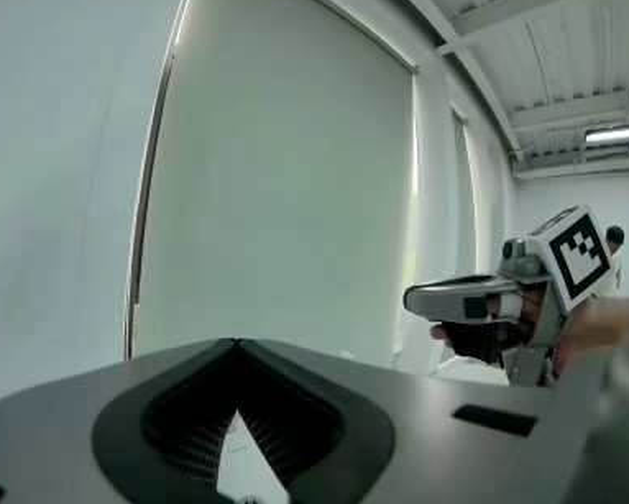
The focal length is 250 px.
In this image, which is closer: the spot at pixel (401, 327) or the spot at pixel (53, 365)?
spot at pixel (53, 365)
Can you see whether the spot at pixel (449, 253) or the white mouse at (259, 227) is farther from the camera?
Not in frame
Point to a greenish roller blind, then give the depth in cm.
(278, 192), 83.8 cm
